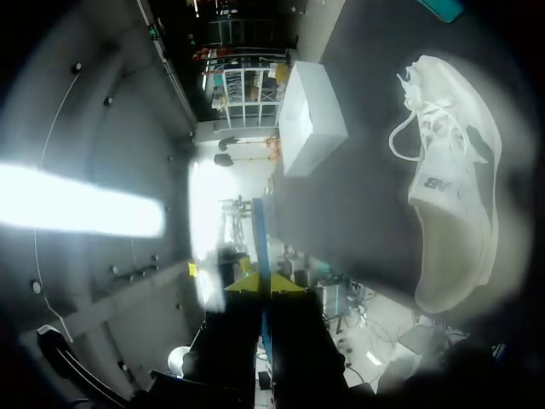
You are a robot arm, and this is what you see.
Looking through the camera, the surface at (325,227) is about 0.61 m away.
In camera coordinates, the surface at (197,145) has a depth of 4.85 m.
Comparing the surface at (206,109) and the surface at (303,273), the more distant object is the surface at (206,109).
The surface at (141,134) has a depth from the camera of 2.79 m.
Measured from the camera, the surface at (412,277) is 0.21 m away.
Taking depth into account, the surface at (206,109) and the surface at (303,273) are 5.22 m apart.
